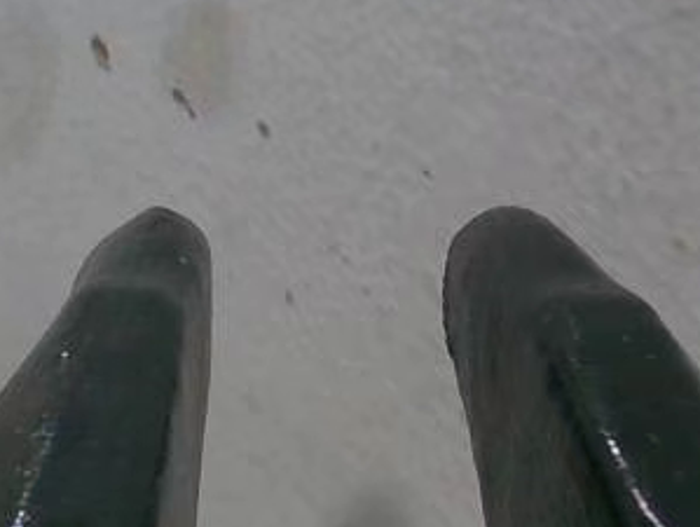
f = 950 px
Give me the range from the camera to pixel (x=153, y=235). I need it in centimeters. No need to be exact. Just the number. 9
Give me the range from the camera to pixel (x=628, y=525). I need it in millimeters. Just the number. 64
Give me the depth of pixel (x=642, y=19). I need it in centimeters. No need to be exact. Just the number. 13
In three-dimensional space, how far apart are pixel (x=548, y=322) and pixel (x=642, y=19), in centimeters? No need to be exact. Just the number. 6
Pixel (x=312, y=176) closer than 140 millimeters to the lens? no
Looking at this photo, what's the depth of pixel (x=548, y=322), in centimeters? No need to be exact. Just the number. 8
